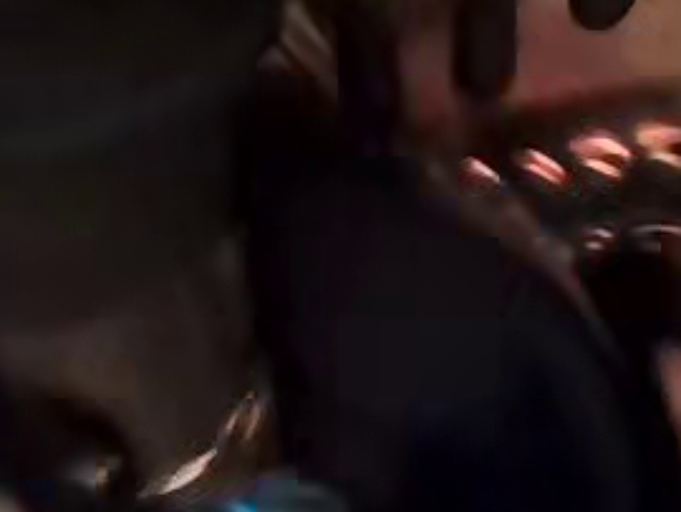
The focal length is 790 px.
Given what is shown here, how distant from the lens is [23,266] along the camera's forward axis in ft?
0.342

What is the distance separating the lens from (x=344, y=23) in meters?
0.150

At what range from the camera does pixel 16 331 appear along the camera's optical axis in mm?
111

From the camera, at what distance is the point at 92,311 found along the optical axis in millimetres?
113

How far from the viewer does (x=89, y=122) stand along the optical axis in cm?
8.9

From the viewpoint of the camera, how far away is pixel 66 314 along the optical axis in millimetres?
112

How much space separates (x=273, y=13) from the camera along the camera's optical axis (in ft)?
0.296

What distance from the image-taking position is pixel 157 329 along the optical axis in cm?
12.0

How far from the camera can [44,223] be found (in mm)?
101

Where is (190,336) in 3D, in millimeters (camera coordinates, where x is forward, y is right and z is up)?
(124, -23, -12)

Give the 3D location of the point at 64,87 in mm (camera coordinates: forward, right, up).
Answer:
(85, -29, 18)
